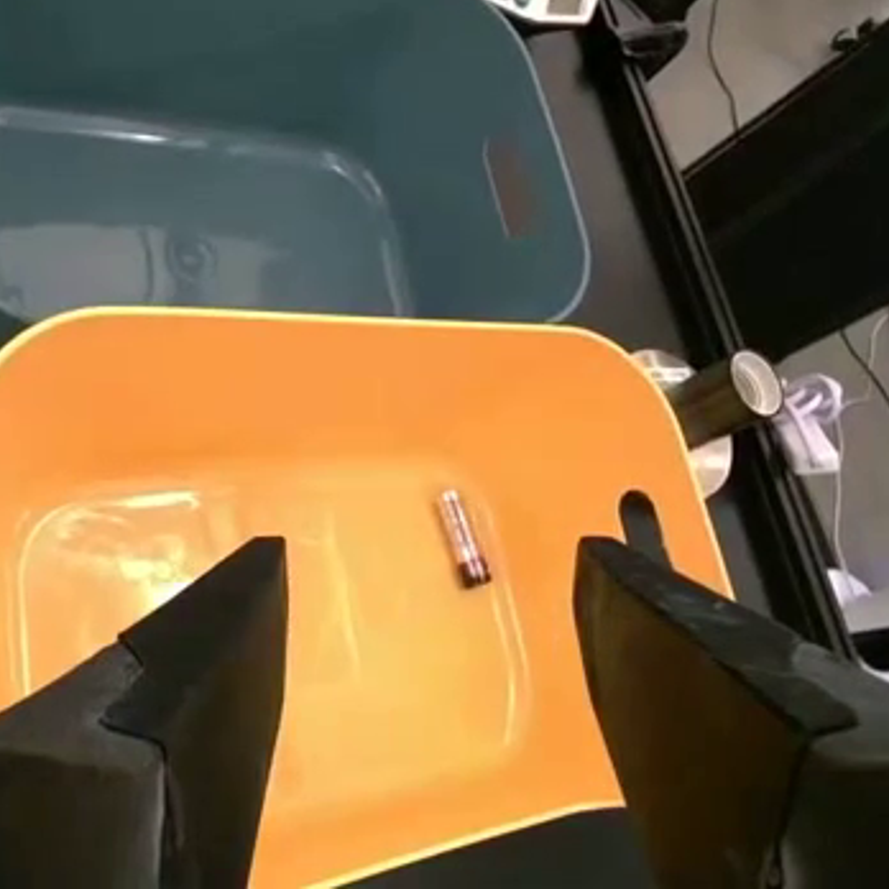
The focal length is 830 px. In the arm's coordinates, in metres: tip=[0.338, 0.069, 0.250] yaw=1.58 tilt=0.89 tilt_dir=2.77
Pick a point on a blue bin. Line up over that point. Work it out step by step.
Blue bin: pixel (164, 136)
Going straight down, the gripper lands at: (92, 738)
Gap right in the image ≈ -0.005 m (measured parallel to the ground, though from here the point appears right of the landing spot)
Gap up in the image ≈ 0.294 m
Image right, in the arm's axes = (cos(yaw), sin(yaw)) = (cos(1.58), sin(1.58)) = (-0.009, 1.000)
Image up, in the arm's axes = (-sin(yaw), cos(yaw)) = (-1.000, -0.009)
Move = gap right × image right + gap up × image up = -0.005 × (-0.009, 1.000) + 0.294 × (-1.000, -0.009) = (-0.294, -0.008) m
New position = tip + move = (0.338, 0.069) + (-0.294, -0.008) = (0.044, 0.061) m
Distance to move = √((-0.294)² + (-0.008)²) = 0.294 m
Lined up before moving (within 0.02 m)? 0.294 ≥ 0.02, so no
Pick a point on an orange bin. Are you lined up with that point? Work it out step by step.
Orange bin: pixel (174, 433)
Going straight down, the gripper lands at: (92, 738)
Gap right in the image ≈ 0.013 m
Gap up in the image ≈ 0.120 m
Image right, in the arm's axes = (cos(yaw), sin(yaw)) = (cos(1.58), sin(1.58)) = (-0.009, 1.000)
Image up, in the arm's axes = (-sin(yaw), cos(yaw)) = (-1.000, -0.009)
Move = gap right × image right + gap up × image up = 0.013 × (-0.009, 1.000) + 0.120 × (-1.000, -0.009) = (-0.120, 0.012) m
New position = tip + move = (0.338, 0.069) + (-0.120, 0.012) = (0.218, 0.081) m
Distance to move = √((-0.120)² + 0.012²) = 0.121 m
Lined up (within 0.02 m)? 0.121 ≥ 0.02, so no
